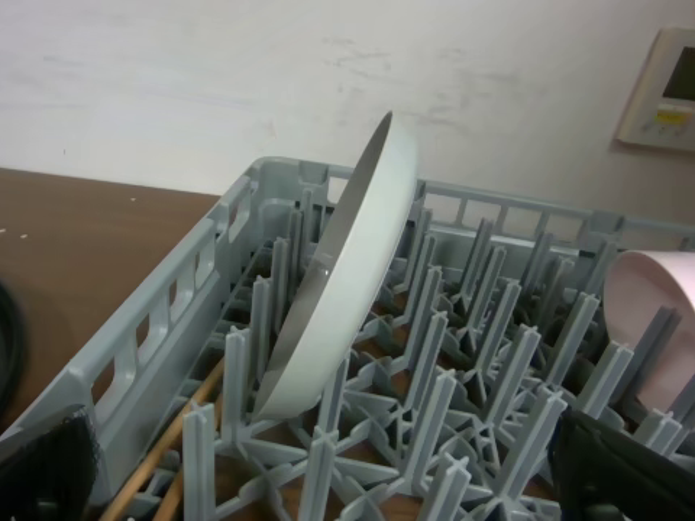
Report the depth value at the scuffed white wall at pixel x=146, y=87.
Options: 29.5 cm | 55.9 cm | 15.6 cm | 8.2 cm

55.9 cm

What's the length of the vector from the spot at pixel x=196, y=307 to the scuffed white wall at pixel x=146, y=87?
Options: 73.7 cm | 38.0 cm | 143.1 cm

38.0 cm

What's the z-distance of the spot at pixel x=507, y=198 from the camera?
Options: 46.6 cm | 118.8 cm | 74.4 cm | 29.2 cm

46.6 cm

